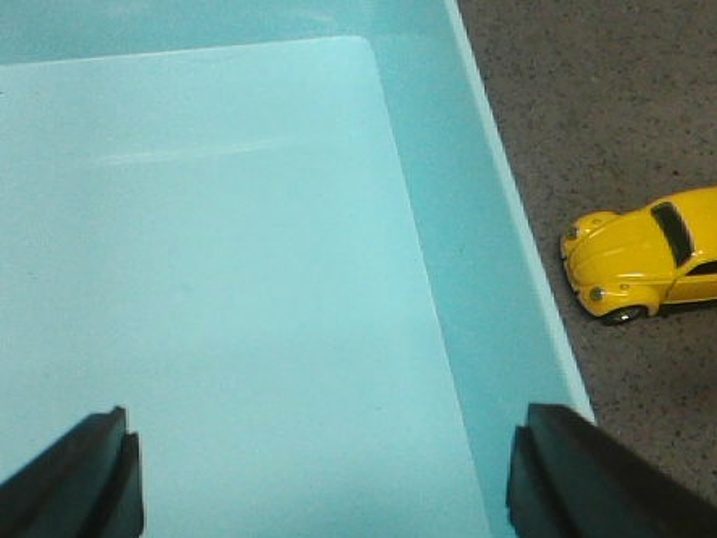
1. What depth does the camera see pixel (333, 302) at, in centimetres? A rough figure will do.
Around 34 centimetres.
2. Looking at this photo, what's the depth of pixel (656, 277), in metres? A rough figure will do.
Roughly 0.33 metres.
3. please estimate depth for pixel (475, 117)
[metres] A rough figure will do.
Approximately 0.26 metres.
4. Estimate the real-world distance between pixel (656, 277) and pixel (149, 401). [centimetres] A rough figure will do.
That's roughly 21 centimetres.
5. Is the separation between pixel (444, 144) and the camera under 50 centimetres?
yes
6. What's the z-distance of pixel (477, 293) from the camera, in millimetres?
I'd say 285 millimetres.
